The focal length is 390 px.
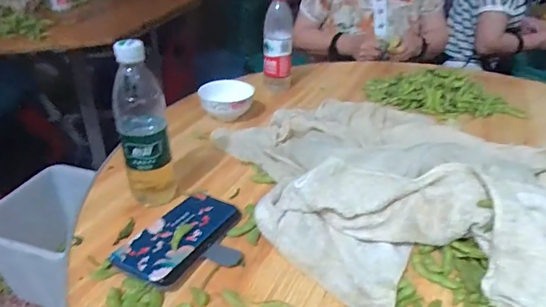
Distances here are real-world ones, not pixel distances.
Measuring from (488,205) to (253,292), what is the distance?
0.917 feet

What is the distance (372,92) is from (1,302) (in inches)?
54.38

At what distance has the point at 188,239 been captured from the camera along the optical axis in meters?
0.48

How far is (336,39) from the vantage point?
1.25m

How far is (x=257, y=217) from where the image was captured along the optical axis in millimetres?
530

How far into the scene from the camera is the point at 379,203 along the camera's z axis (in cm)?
49.1

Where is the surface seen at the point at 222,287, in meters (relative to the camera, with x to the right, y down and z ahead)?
(-0.057, 0.152, 0.447)

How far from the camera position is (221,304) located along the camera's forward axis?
1.405ft

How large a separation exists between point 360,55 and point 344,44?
10.5 centimetres

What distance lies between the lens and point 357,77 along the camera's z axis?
1.02 m

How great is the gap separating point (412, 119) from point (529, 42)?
1.15 metres

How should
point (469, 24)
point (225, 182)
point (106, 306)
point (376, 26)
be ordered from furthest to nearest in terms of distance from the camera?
point (469, 24) → point (376, 26) → point (225, 182) → point (106, 306)

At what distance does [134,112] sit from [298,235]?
0.879 ft

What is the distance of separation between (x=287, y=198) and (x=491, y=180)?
0.813 feet

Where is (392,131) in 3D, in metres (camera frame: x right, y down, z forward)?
(0.214, -0.040, 0.706)

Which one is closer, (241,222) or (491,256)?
(491,256)

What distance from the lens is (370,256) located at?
47.6cm

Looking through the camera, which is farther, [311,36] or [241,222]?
[311,36]

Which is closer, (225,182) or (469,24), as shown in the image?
(225,182)

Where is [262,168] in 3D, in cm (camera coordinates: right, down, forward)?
(-1.7, 2.4, 64.0)

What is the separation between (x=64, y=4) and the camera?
1.36m

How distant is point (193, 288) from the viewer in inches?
17.48

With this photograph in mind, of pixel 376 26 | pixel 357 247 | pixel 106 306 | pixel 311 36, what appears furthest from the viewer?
pixel 311 36
